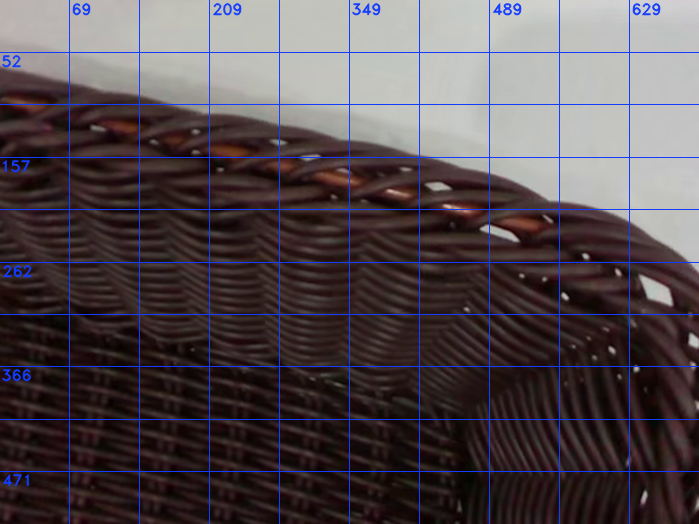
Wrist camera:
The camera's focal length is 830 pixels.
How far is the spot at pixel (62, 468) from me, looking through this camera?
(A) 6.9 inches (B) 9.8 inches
B
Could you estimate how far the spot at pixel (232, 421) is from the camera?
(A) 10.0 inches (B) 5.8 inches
A
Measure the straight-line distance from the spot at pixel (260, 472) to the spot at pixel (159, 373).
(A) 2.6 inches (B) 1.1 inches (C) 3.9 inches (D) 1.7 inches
D
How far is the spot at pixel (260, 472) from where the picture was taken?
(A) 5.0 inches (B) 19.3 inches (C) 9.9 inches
C
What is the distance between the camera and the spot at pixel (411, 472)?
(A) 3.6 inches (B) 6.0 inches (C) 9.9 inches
C
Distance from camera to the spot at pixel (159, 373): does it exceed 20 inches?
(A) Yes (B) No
B
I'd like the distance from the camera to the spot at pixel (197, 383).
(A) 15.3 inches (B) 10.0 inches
B
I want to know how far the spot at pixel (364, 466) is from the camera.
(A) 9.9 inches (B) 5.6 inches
A
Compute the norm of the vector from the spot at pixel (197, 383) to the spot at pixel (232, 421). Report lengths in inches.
0.6 inches
